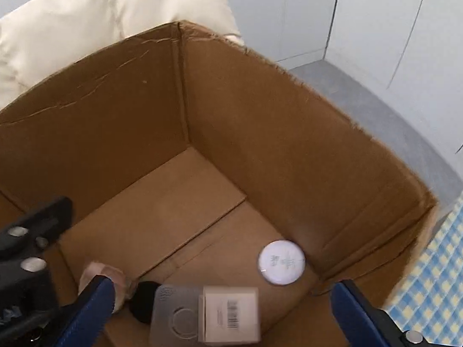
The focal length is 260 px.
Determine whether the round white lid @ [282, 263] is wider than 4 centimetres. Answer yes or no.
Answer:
Yes
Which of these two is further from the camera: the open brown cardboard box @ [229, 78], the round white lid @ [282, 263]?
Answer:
round white lid
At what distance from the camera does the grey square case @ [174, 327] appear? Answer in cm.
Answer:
26.1
